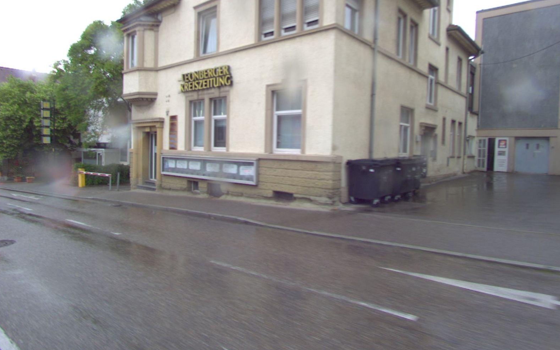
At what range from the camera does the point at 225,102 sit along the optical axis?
12.8 m

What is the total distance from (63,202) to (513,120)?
24.8m

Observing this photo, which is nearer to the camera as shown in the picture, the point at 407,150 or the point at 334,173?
the point at 334,173

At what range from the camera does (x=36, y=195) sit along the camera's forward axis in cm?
1653

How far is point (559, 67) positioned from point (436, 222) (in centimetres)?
1942

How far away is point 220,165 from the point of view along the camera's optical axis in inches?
492

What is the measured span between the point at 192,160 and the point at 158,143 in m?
2.47

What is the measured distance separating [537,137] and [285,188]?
19.0 m

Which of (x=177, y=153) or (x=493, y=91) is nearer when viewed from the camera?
(x=177, y=153)

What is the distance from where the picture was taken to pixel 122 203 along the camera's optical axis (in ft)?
41.8

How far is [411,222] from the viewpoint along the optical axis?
8.00 meters

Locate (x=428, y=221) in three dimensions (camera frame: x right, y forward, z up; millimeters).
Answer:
(3231, 8001, -980)

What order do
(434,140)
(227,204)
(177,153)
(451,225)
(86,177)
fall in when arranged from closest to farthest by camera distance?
(451,225), (227,204), (177,153), (434,140), (86,177)

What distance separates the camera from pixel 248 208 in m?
10.3

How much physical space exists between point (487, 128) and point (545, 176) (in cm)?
406

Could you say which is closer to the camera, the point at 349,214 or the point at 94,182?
the point at 349,214

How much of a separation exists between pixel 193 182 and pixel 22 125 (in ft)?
82.9

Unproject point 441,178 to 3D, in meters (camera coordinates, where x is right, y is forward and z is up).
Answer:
(7.74, 17.60, -0.16)

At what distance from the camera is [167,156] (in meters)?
14.4

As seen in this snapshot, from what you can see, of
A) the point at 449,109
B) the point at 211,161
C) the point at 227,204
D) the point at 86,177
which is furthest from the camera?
the point at 86,177

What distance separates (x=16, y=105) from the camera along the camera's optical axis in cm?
3054

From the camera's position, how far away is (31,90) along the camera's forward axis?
32.3m

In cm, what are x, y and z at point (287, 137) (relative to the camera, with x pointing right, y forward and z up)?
(23, 1113, 114)
